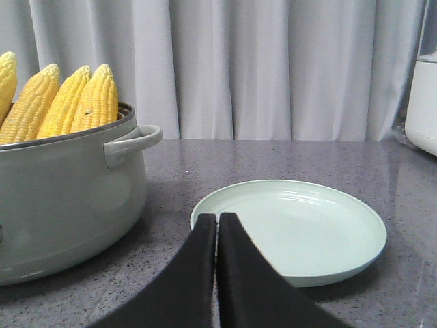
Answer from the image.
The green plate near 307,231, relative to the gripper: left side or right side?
Right.

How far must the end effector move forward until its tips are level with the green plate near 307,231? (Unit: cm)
~20.9 cm.

